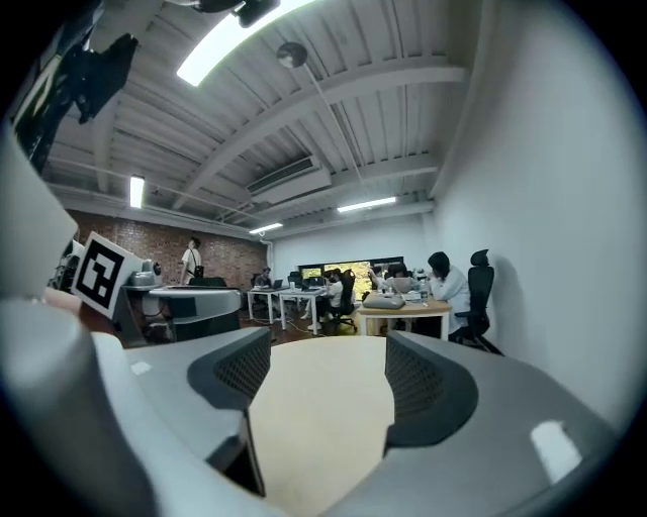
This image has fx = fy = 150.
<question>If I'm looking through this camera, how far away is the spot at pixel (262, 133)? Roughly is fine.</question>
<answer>1.3 meters</answer>
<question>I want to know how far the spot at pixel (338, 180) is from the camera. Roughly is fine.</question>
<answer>2.6 meters</answer>
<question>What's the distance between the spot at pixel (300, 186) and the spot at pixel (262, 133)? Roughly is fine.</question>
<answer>1.2 meters</answer>
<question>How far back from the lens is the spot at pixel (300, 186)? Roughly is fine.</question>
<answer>2.5 meters</answer>
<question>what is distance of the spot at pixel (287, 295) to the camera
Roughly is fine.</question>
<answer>2.6 meters</answer>
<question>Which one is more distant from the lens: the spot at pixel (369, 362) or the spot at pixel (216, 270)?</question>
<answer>The spot at pixel (216, 270)</answer>
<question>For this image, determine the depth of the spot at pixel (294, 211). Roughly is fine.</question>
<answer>4.4 meters</answer>
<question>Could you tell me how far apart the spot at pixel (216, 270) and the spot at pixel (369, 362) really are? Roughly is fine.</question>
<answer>4.7 meters</answer>
